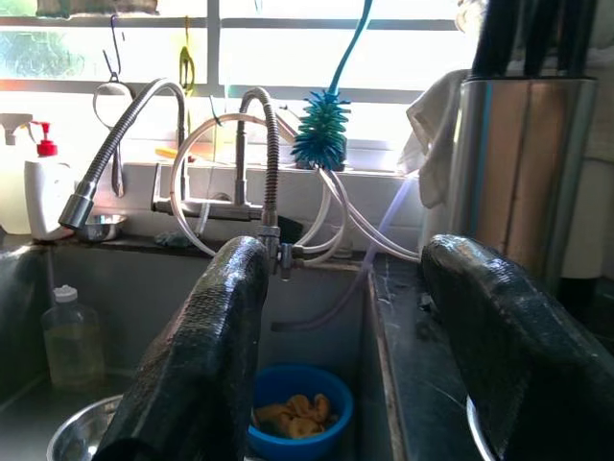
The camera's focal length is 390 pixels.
Distance from camera: which is greater, the spot at pixel (489, 146) or the spot at pixel (22, 438)?
the spot at pixel (22, 438)

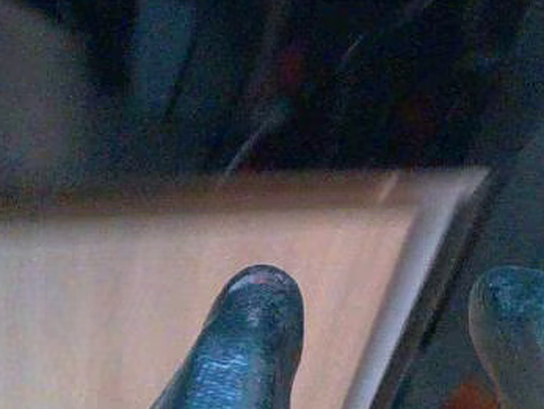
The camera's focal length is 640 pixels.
Distance from camera: which is greater, the spot at pixel (345, 265) or the spot at pixel (272, 281)?
the spot at pixel (345, 265)

